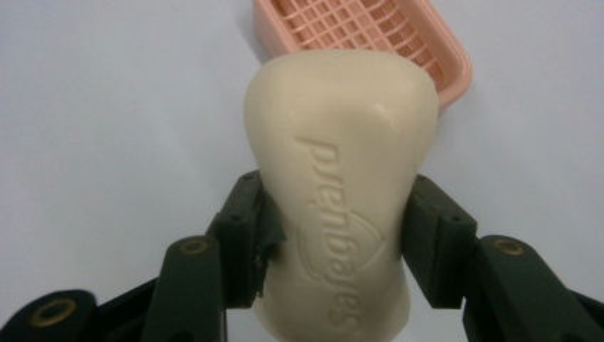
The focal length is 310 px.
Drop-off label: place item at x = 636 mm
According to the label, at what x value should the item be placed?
The item should be placed at x = 636 mm.
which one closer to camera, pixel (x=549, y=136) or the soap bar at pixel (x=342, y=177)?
the soap bar at pixel (x=342, y=177)
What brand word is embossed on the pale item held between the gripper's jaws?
Safeguard
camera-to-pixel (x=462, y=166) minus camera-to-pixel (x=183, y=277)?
approx. 13.4 centimetres
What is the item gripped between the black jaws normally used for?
Washing hands and body
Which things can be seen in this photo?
A cream bar of soap, a pink slotted tray and black gripper jaws are in view on a pale surface.
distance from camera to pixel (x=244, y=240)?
approx. 7.1 centimetres
